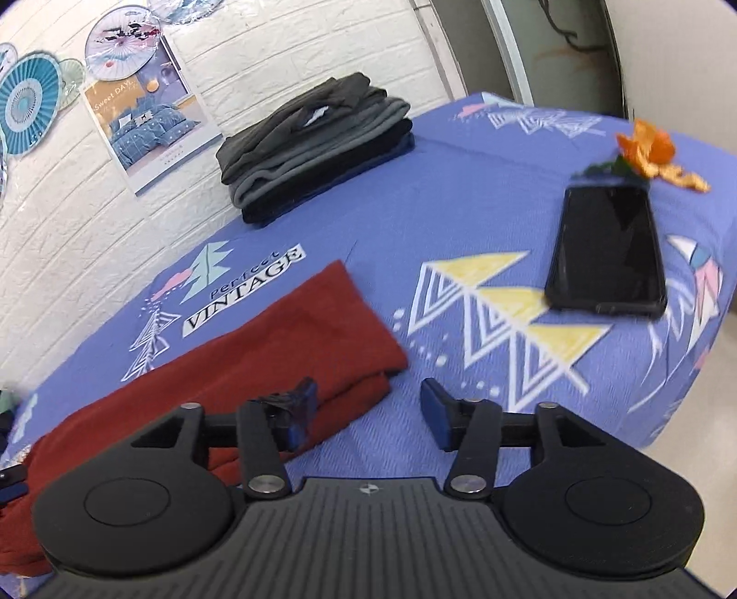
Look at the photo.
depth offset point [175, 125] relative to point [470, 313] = 0.300 meters
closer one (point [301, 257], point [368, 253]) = point [368, 253]
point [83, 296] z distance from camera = 0.535 meters
